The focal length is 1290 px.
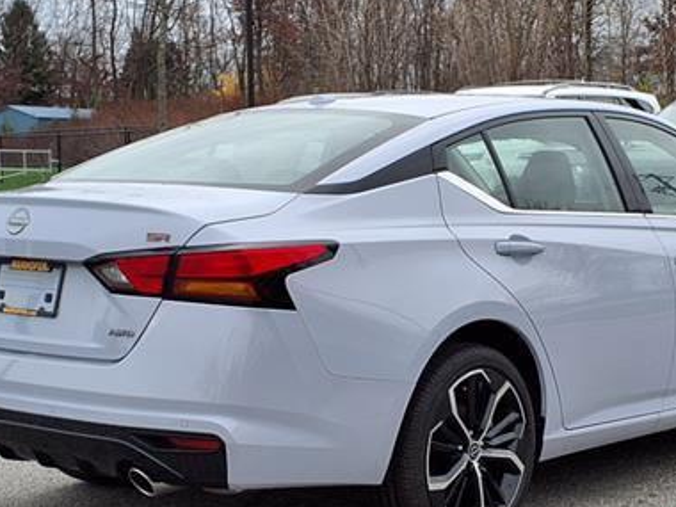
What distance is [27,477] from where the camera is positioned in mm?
5694

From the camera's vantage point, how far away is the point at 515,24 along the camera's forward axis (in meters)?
35.4

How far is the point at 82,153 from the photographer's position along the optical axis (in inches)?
1755

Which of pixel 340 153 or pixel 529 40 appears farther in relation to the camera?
pixel 529 40

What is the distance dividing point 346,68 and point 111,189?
3453 cm

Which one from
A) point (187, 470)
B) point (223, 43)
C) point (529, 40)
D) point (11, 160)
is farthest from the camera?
point (223, 43)

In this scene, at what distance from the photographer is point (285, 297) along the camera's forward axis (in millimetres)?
3831

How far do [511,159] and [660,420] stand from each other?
1266 mm

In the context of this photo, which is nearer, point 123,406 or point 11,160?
point 123,406

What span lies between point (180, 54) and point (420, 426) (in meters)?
62.8

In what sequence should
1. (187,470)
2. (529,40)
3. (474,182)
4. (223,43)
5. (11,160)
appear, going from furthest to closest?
1. (223,43)
2. (11,160)
3. (529,40)
4. (474,182)
5. (187,470)

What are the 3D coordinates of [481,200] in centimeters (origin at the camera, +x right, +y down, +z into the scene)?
(51, -19, 453)

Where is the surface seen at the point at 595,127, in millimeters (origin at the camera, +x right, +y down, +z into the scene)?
(1049, -516, 5225)

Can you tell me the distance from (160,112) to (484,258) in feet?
118

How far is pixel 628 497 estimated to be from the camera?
513 centimetres

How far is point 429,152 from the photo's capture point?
14.7 feet

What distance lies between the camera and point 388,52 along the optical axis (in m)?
39.1

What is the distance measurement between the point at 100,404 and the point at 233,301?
526 millimetres

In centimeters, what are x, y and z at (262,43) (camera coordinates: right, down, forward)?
(-341, -952, 5900)

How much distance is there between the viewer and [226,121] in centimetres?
539

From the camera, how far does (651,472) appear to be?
554 centimetres

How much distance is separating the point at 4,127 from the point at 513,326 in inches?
2538
